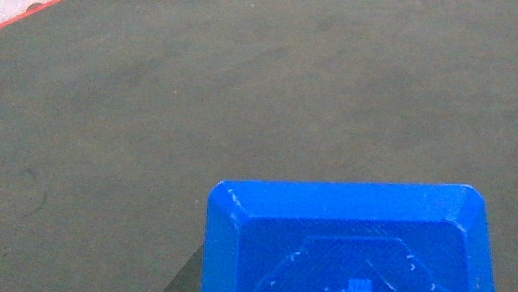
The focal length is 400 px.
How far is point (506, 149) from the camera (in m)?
0.491
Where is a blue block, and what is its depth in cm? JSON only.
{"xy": [328, 274], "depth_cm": 6.3}
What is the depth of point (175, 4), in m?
1.027
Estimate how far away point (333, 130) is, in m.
0.547
